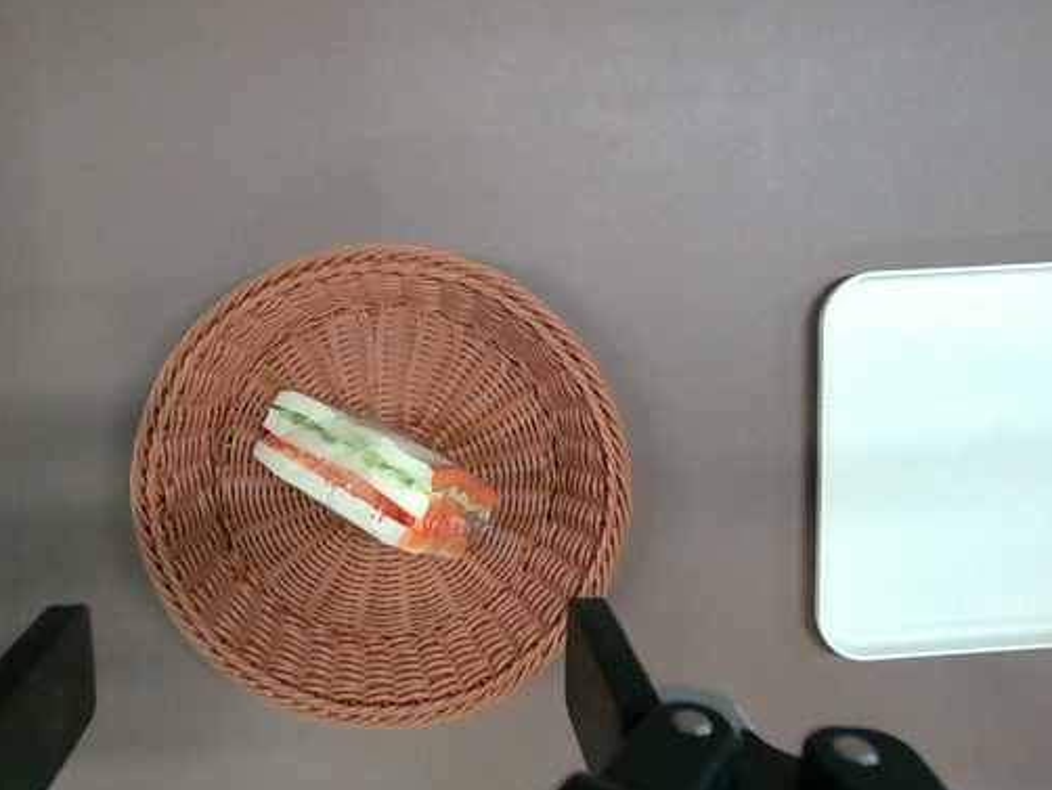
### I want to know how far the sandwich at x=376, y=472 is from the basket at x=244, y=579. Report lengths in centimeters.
15.7cm

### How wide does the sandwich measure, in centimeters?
5.1cm

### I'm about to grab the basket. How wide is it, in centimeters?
29.3cm

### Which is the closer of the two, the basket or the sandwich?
the sandwich

